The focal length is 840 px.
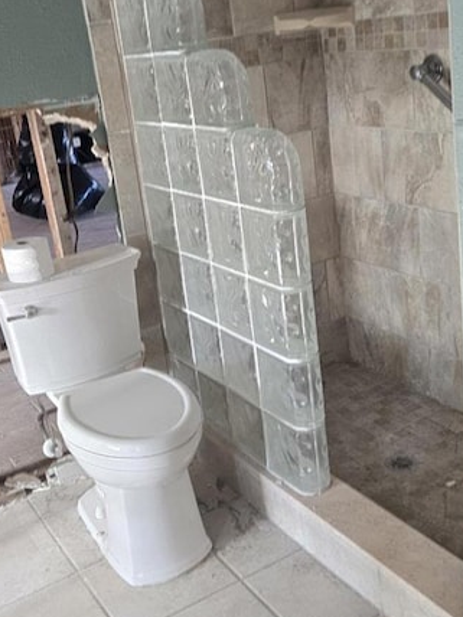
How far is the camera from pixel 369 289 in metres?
3.20

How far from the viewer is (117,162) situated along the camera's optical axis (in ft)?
8.97

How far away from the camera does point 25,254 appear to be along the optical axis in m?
2.57

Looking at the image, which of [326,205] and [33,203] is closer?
[326,205]

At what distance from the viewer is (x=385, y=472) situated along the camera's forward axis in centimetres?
269

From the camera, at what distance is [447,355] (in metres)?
2.93

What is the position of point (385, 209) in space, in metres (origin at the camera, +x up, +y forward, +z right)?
(0.35, 3.00, 0.55)

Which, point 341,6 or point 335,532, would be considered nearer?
point 335,532

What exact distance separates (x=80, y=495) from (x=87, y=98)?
4.34 ft

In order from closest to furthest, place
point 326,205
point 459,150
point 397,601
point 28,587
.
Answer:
point 459,150, point 397,601, point 28,587, point 326,205

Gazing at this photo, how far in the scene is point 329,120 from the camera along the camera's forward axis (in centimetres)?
314

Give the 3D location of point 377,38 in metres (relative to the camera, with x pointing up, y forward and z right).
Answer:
(0.91, 2.81, 0.49)

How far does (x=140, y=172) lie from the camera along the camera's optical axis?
2.77 meters

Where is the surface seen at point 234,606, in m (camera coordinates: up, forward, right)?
(-0.81, 2.31, 0.01)

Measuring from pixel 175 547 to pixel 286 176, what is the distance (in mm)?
1112

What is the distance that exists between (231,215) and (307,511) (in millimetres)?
867

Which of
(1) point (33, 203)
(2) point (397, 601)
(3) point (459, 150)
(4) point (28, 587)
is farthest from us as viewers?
(1) point (33, 203)

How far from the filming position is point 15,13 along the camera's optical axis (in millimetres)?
2447

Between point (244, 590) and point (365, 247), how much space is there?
137cm

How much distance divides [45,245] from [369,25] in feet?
4.30

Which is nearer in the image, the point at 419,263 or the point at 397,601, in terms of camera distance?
the point at 397,601

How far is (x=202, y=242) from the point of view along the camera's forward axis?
8.49ft

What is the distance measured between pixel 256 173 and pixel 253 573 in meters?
1.13
